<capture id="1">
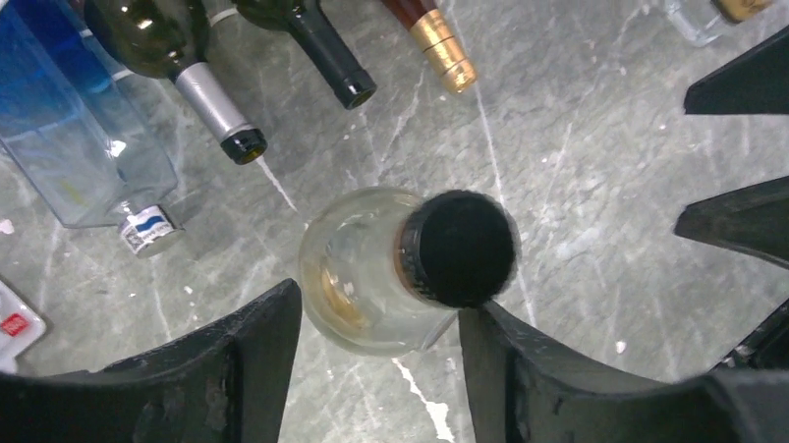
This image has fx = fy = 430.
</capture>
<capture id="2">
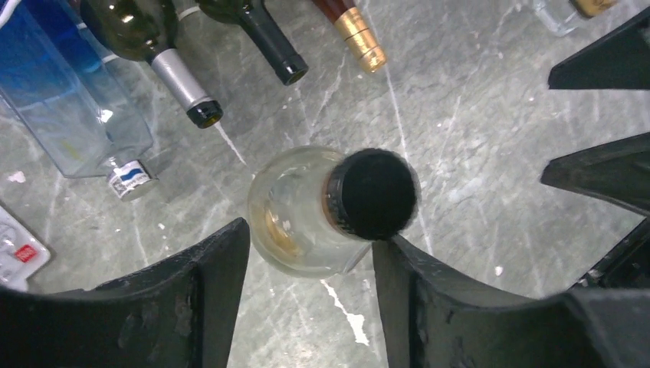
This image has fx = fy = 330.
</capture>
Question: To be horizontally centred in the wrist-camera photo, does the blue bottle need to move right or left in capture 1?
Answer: right

